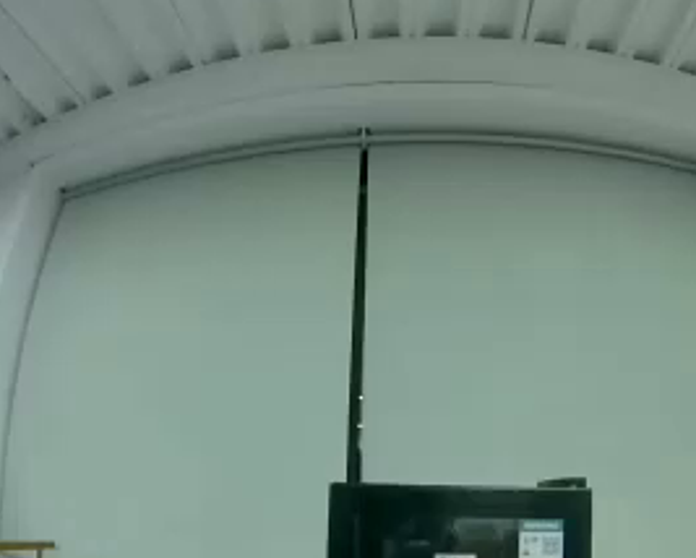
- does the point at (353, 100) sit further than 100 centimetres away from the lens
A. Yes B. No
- A
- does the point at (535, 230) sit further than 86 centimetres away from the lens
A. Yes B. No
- A
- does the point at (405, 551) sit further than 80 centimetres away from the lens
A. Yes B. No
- B
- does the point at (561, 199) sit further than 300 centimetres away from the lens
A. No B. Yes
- A
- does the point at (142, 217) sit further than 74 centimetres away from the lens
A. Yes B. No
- A
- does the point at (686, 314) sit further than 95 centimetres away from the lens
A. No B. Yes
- B
